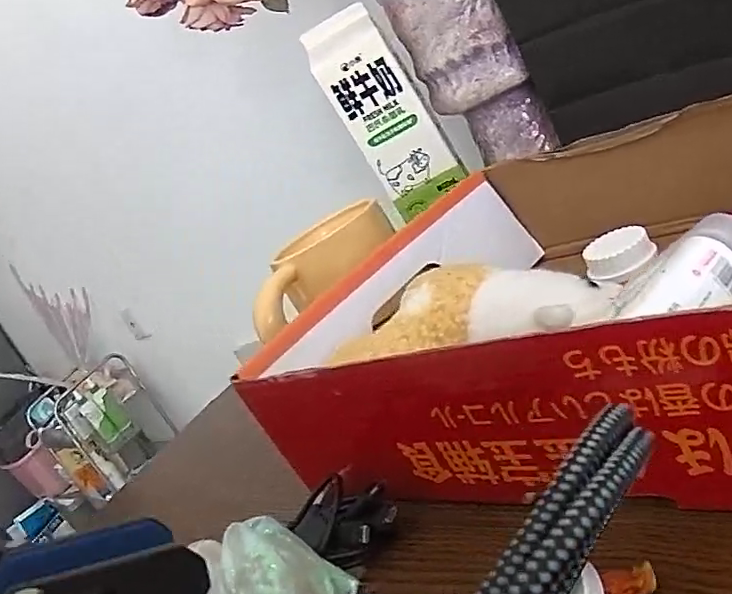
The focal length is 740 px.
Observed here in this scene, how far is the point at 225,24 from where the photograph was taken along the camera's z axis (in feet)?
2.182

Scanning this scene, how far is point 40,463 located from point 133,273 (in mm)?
921

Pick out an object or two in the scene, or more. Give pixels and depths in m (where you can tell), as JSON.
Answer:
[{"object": "orange wrapper", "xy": [630, 580], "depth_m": 0.181}, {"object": "black braided cable", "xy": [544, 534]}, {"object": "bottle", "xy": [684, 266], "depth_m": 0.216}]

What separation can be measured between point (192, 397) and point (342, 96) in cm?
124.3

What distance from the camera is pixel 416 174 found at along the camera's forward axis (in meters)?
0.696

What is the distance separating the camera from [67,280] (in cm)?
191.7

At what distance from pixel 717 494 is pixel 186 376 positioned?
1646mm

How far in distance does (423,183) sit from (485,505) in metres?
0.469

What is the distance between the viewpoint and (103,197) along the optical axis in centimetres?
152.0

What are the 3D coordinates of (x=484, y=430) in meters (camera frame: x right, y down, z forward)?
(0.038, 0.043, 0.236)

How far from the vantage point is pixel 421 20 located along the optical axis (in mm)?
645

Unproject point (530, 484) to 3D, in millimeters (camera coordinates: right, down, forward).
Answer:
(55, 62, 239)

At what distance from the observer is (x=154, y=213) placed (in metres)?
1.418

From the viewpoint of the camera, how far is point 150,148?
1.299 m

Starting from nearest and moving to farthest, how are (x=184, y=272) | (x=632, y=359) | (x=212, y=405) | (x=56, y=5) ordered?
(x=632, y=359) < (x=212, y=405) < (x=56, y=5) < (x=184, y=272)

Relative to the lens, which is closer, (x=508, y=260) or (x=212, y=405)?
(x=508, y=260)

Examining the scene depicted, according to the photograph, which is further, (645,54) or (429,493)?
(645,54)

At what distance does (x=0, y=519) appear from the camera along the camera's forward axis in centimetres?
247.3
